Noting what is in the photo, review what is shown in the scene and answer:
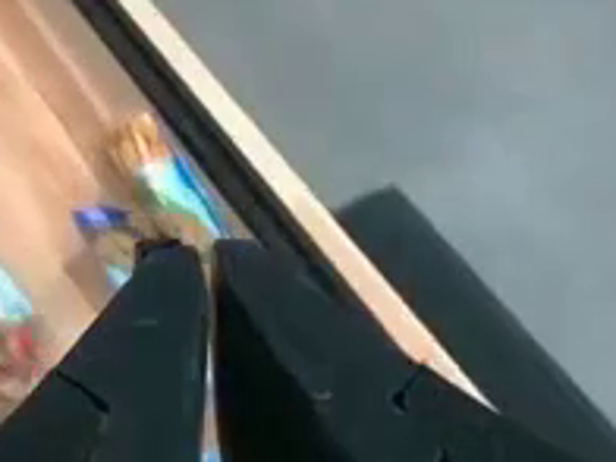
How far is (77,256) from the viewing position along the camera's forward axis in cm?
56.2

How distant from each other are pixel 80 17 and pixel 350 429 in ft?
2.010

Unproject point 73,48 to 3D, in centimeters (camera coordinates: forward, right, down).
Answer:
(63.3, -14.9, -11.6)

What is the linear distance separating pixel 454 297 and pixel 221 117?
401 millimetres

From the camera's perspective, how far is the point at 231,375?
0.094 meters

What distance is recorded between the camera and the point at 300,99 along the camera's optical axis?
164.9 cm

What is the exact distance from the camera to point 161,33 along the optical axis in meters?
0.627

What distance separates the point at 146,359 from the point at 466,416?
2.3 centimetres

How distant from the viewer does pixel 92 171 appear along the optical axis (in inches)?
23.18

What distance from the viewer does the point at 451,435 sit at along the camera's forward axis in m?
0.071

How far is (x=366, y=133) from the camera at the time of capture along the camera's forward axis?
5.327 ft

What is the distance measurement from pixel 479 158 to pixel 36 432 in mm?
1572

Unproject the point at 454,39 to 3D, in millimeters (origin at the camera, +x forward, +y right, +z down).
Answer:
(1720, 232, -317)

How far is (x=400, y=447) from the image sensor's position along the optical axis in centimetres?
6.8

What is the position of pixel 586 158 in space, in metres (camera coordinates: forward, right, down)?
(1.618, 0.404, -0.113)

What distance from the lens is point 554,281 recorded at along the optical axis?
4.967 feet

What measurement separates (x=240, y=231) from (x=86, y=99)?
0.445 ft
